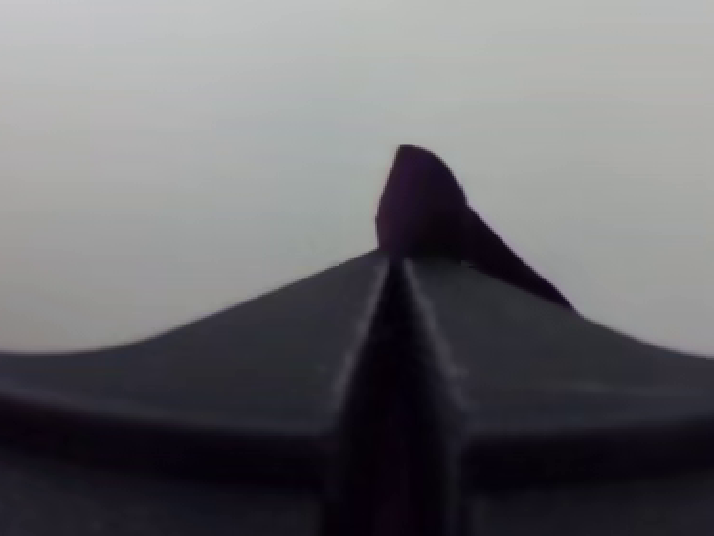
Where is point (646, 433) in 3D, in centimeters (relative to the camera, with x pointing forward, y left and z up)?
(4.0, -1.8, -1.2)

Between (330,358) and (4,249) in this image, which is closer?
(330,358)

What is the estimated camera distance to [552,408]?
43mm

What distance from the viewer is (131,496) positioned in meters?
0.042

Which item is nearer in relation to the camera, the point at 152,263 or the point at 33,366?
the point at 33,366

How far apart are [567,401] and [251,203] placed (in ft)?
1.814

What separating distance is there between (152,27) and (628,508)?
23.36 inches

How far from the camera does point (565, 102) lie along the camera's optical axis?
0.468 m

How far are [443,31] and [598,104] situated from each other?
13.2 cm

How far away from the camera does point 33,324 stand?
0.752m

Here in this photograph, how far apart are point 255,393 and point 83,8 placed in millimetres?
630

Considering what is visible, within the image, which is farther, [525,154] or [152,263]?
[152,263]

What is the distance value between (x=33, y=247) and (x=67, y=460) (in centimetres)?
74.8

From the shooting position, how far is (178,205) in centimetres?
61.0

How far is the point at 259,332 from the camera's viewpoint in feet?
0.217

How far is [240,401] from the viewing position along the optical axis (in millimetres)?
46

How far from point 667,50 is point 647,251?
162 millimetres

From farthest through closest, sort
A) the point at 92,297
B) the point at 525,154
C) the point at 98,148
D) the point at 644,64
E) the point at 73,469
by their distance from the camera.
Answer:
the point at 92,297, the point at 98,148, the point at 525,154, the point at 644,64, the point at 73,469

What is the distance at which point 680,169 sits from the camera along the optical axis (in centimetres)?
46.2

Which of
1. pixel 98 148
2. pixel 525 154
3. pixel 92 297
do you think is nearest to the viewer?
pixel 525 154

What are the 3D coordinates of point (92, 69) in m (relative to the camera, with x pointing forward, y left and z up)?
(0.586, 0.262, 0.180)

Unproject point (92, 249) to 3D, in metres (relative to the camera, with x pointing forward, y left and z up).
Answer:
(0.670, 0.282, 0.008)

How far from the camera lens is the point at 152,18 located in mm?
545
